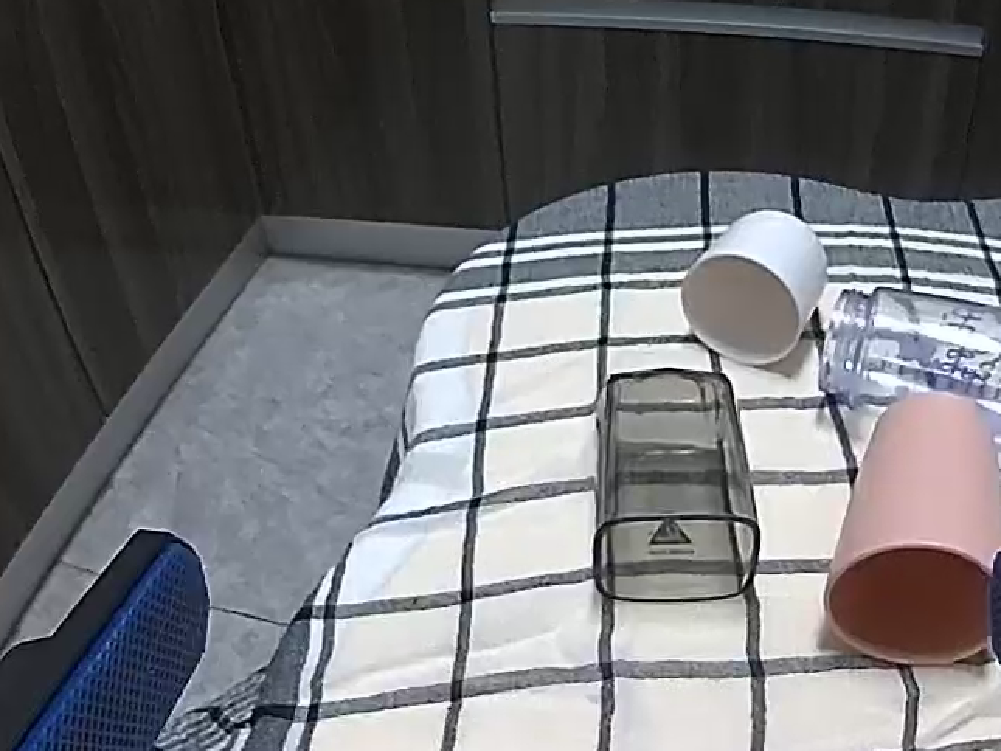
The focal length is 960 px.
Should I tell a person facing the camera to turn to their right from the pink cup at (x=913, y=531) to find the smoky square tumbler? yes
Tracing a straight line with your finger from the smoky square tumbler toward the pink cup at (x=913, y=531), do you move left or right? right
To centre the white cup at (x=753, y=287) in view, should the wrist camera pan left or right? right
If the gripper ignored the item closer to the image's top edge, which of the white cup at (x=753, y=287) or the smoky square tumbler would it pick? the smoky square tumbler
